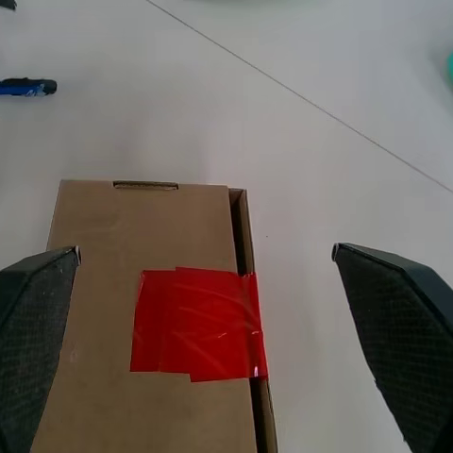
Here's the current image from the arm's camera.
the red tape, width
Report lengths in centimetres. A rough figure will do. 5 cm.
Estimate the distance between the camera and the red tape. Report lengths in centimetres. A rough figure will do. 15 cm.
At what distance from the camera does the box appear, in centimetres? A rough figure will do. 17 cm.
